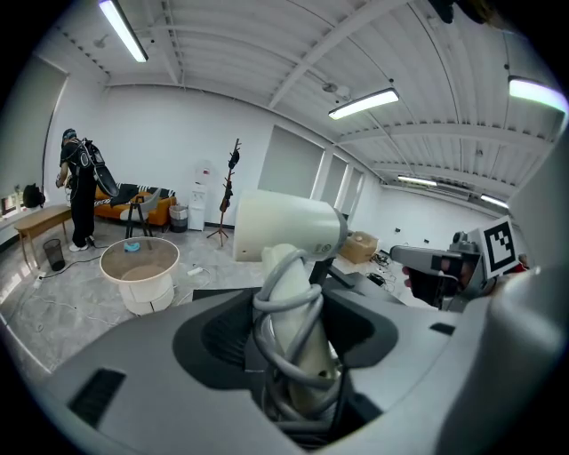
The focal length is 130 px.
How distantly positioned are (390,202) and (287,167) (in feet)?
13.567

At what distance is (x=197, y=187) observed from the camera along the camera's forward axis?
200.3 centimetres

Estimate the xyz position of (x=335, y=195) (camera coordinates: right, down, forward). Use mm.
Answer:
(1527, -944, 3846)

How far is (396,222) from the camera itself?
13.291ft

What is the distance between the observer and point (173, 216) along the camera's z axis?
176.7 cm

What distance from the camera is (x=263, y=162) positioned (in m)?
2.606

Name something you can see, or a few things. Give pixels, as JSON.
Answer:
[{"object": "dryer", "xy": [289, 230]}]

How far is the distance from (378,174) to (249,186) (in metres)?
4.252

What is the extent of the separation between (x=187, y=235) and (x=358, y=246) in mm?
3320

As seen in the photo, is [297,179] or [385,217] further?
[385,217]

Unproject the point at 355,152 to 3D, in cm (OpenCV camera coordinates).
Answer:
(196.2, -209.6, 322.0)

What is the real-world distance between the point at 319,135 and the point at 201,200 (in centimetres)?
309.4

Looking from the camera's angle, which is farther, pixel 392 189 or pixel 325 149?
pixel 392 189

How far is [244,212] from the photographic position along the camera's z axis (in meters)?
0.098

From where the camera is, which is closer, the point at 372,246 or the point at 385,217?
the point at 372,246

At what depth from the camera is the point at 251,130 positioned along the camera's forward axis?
7.443 ft

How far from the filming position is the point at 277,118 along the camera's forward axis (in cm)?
239.7

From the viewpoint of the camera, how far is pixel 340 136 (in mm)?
2795
